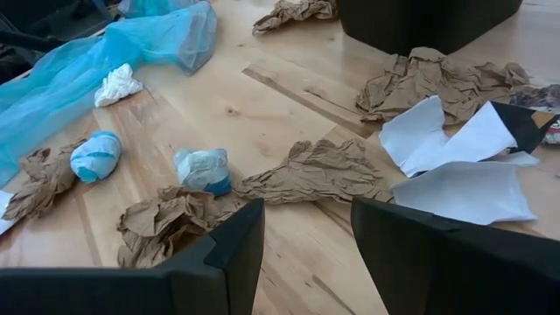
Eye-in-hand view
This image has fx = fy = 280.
Q1. By how much, and which way, is the brown paper scrap @ (325,171) off to the side of the gripper (m)?
A1. right: 0.022

Q2. From the tips of the fingers, how far forward along the approach axis is the brown paper scrap @ (325,171) (m)? Leave out the unit.
A2. 0.099

